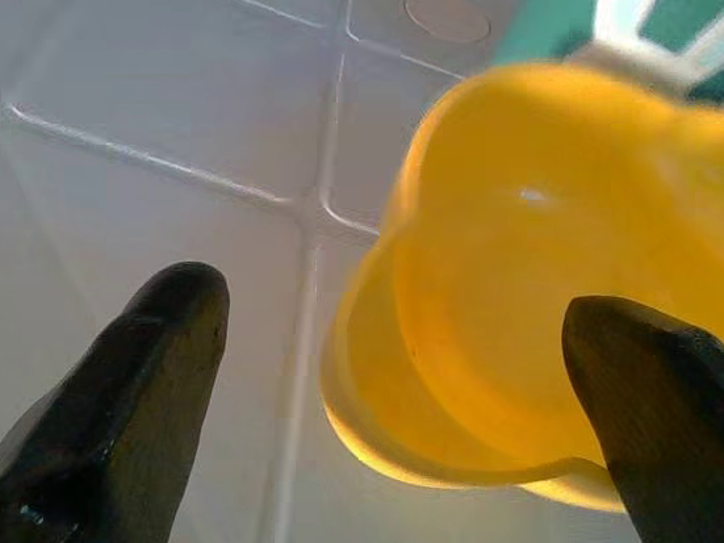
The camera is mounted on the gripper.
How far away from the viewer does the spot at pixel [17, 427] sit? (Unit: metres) Close to 0.061 metres.
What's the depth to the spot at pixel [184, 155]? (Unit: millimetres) Close to 178 millimetres.
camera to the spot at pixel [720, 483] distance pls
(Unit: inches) Roughly 2.6 inches.
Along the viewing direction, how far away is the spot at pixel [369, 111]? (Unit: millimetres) The depth is 213 millimetres.
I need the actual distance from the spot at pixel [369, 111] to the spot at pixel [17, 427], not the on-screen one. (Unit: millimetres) Somewhere around 178 millimetres.
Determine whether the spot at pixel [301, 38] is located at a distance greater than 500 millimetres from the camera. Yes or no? No.
